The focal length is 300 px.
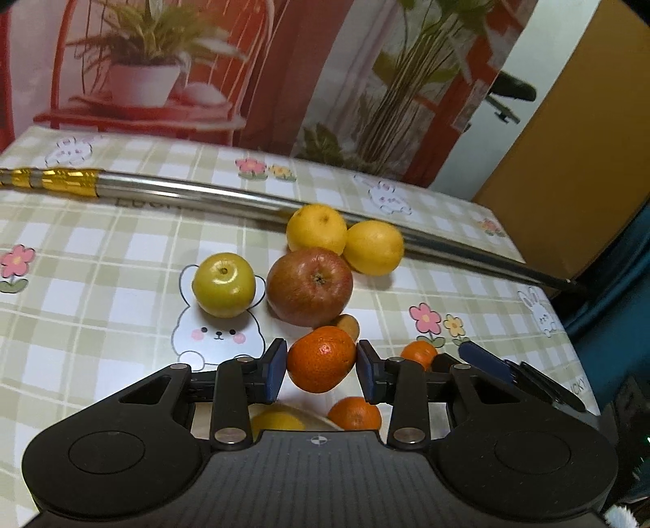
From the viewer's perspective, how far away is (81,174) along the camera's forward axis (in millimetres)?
220

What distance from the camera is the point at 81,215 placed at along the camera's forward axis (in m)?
0.220

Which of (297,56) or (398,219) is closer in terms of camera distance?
(398,219)

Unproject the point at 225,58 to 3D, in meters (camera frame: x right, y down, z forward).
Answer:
(-0.169, -0.382, 0.418)

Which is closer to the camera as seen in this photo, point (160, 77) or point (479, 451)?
point (479, 451)

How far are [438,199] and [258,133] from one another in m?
0.381

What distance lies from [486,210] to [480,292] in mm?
321

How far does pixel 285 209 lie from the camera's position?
0.955 feet

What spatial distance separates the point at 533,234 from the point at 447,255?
352 mm

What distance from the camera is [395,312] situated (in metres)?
0.290

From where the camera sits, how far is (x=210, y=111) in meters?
0.495

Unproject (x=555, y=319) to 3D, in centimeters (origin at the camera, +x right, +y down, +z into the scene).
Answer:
(41.8, 8.5, 40.7)

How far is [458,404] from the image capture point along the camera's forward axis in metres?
0.072

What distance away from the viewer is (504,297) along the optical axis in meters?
0.383

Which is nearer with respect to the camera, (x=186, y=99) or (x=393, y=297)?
(x=393, y=297)

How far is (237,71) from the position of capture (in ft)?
1.467

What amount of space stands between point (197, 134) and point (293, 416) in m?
0.559

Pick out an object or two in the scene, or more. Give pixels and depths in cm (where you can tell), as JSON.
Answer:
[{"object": "metal pole", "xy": [182, 191], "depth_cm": 25.9}, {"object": "yellow fruit", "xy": [276, 420], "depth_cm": 15.2}, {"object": "checked tablecloth", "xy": [101, 251], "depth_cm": 21.0}, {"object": "tangerine", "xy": [321, 360], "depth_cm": 13.1}, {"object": "small brown fruit", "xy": [349, 325]}]
